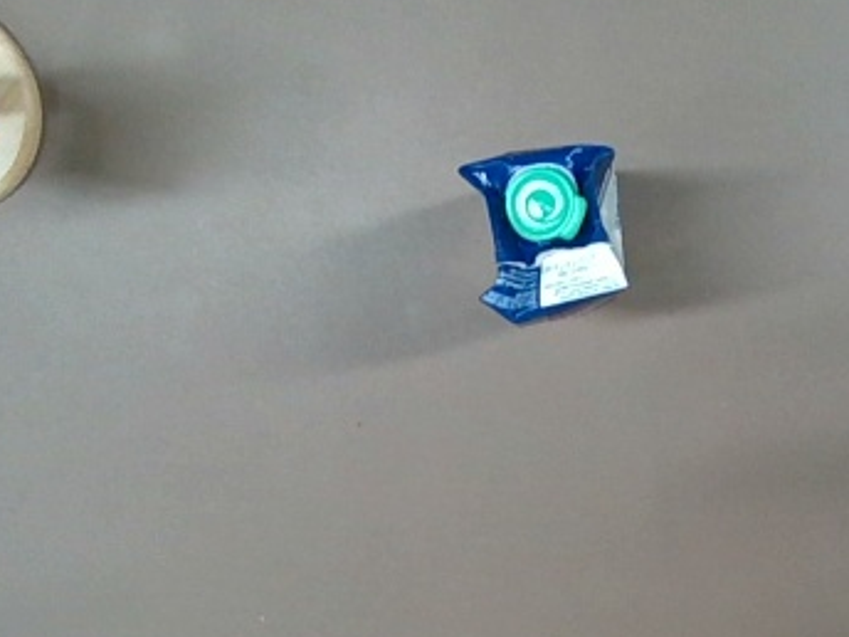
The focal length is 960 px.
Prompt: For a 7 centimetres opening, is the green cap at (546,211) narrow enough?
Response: yes

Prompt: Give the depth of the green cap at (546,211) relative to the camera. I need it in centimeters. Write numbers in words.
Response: forty-one centimetres

